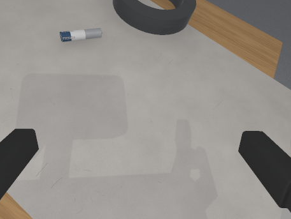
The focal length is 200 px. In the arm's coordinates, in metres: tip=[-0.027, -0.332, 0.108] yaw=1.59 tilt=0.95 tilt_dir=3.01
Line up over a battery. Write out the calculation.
Battery: pixel (80, 34)
Spot straight below the gripper: (120, 169)
Error right in the picture ~ -0.052 m
Error up in the picture ~ 0.135 m
Picture right, in the arm's axes = (cos(yaw), sin(yaw)) = (cos(1.59), sin(1.59)) = (-0.019, 1.000)
Picture up, in the arm's axes = (-sin(yaw), cos(yaw)) = (-1.000, -0.019)
Move = error right * picture right + error up * picture up = -0.052 * (-0.019, 1.000) + 0.135 * (-1.000, -0.019) = (-0.134, -0.055) m
Goal = tip + move = (-0.027, -0.332) + (-0.134, -0.055) = (-0.161, -0.387) m
Length of the move = sqrt((-0.134)**2 + (-0.055)**2) = 0.145 m
Already lined up (within 0.02 m)? 0.145 >= 0.02, so no
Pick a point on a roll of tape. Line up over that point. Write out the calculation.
Roll of tape: pixel (148, 14)
Spot straight below the gripper: (120, 169)
Error right in the picture ~ 0.021 m
Error up in the picture ~ 0.170 m
Picture right, in the arm's axes = (cos(yaw), sin(yaw)) = (cos(1.59), sin(1.59)) = (-0.019, 1.000)
Picture up, in the arm's axes = (-sin(yaw), cos(yaw)) = (-1.000, -0.019)
Move = error right * picture right + error up * picture up = 0.021 * (-0.019, 1.000) + 0.170 * (-1.000, -0.019) = (-0.170, 0.018) m
Goal = tip + move = (-0.027, -0.332) + (-0.170, 0.018) = (-0.197, -0.314) m
Length of the move = sqrt((-0.170)**2 + 0.018**2) = 0.171 m
Already lined up (within 0.02 m)? 0.171 >= 0.02, so no
